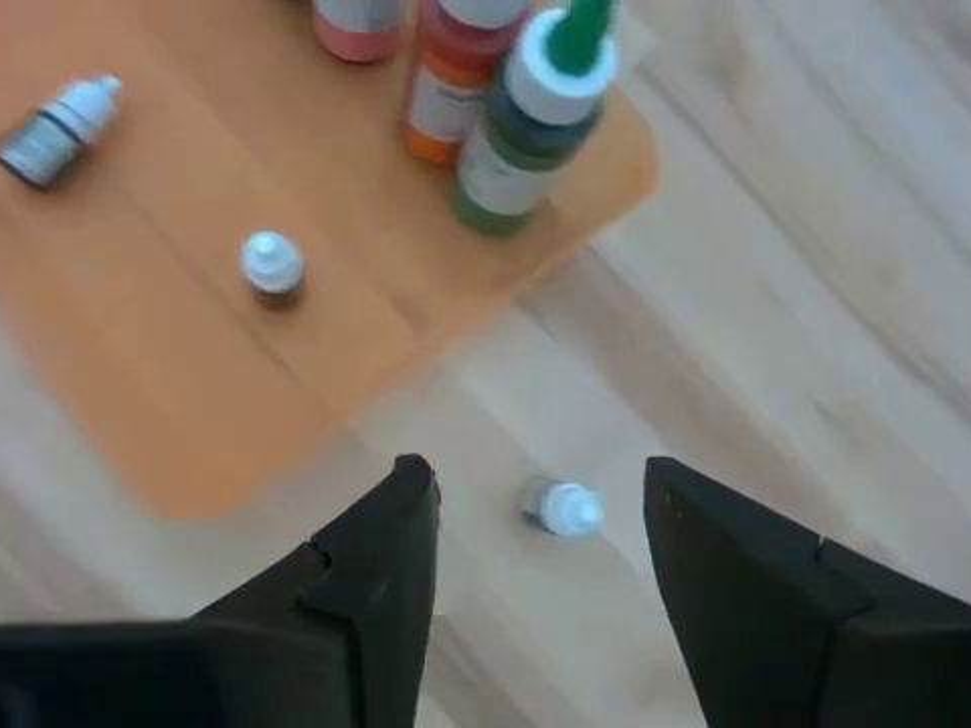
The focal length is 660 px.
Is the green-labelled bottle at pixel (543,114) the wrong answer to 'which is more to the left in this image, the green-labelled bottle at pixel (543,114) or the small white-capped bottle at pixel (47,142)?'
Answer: yes
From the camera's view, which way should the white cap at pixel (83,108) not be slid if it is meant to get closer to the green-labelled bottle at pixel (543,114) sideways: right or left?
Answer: left
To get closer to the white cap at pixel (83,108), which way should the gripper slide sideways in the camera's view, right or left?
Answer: left
